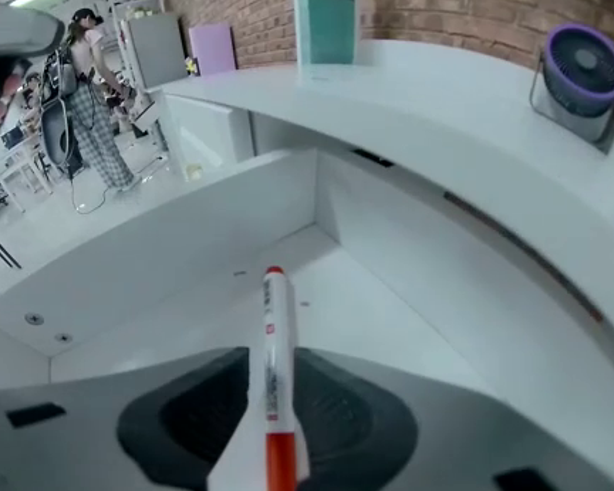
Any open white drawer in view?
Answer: Yes
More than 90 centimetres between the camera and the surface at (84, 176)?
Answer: Yes
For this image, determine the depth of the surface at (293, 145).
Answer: 16.1 centimetres
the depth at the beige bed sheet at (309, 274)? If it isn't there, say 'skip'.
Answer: skip
